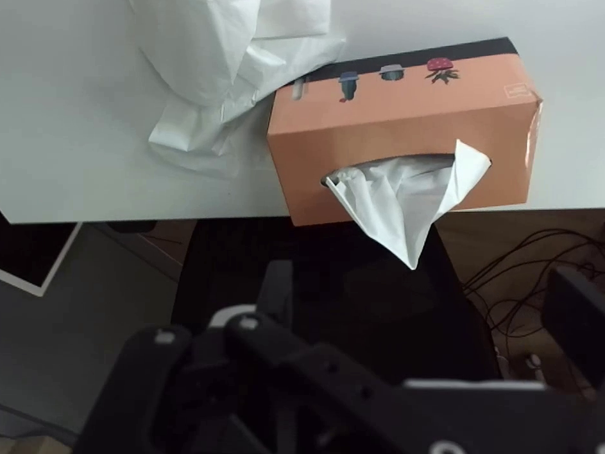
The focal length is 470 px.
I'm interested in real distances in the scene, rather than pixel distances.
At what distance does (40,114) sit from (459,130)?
472 mm

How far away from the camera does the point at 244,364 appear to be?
11.0 centimetres

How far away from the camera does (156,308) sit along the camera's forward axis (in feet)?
5.755

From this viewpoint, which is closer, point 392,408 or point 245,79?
point 392,408

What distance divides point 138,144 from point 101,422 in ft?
1.787

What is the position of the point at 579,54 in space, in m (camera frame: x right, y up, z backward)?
(0.286, 0.177, -0.468)

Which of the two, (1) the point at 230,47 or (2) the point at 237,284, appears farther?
(2) the point at 237,284

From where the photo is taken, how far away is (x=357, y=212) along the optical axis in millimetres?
375

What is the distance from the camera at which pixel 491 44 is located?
45.5cm

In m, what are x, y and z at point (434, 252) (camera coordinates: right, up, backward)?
(0.198, -0.037, -0.692)

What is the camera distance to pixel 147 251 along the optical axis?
179.5cm

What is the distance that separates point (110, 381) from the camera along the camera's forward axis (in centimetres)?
9.5

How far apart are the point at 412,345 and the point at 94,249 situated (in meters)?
1.243

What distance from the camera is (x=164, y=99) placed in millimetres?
539

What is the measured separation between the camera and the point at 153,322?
1.728 m

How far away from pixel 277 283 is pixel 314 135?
28.9cm

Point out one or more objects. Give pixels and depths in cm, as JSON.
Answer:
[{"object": "white napkin", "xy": [407, 200], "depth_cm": 40.3}]
